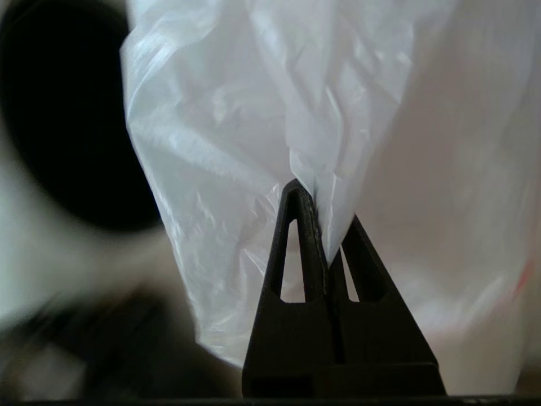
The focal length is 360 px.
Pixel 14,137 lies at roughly 0.417 m from the camera.
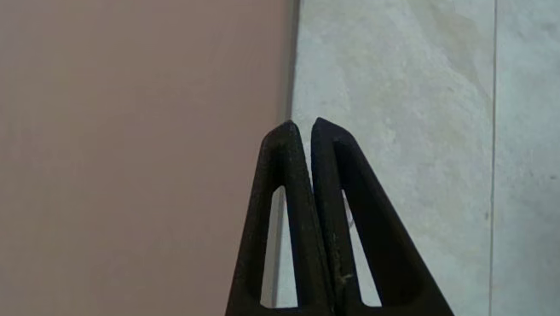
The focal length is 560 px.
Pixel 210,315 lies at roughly 0.621 m from the camera.
